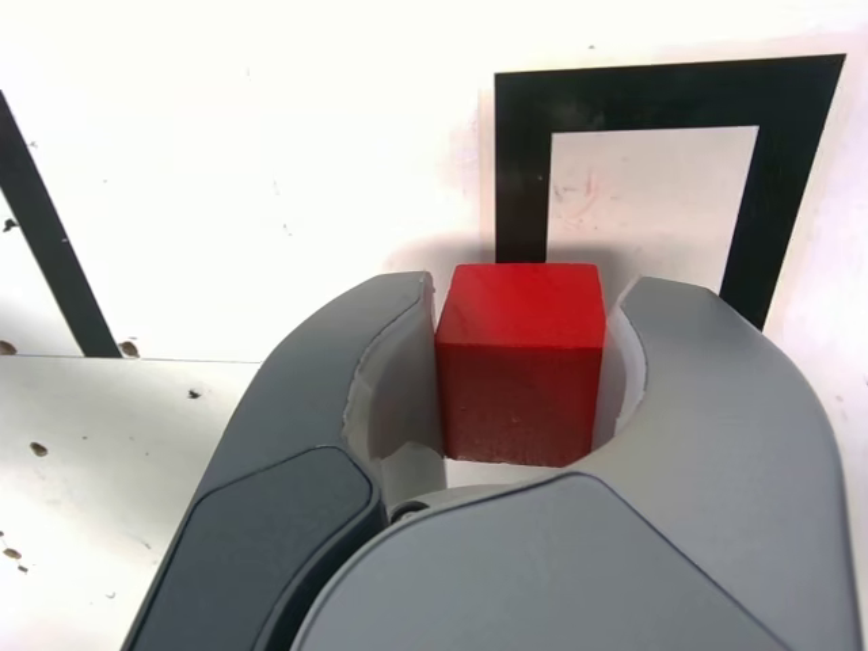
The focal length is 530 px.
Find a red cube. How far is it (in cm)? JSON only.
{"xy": [529, 399], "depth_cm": 12.4}
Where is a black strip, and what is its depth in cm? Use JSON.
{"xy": [22, 186], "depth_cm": 20.2}
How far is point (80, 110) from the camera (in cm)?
18.4
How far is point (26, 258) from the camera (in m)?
0.219
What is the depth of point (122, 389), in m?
0.252
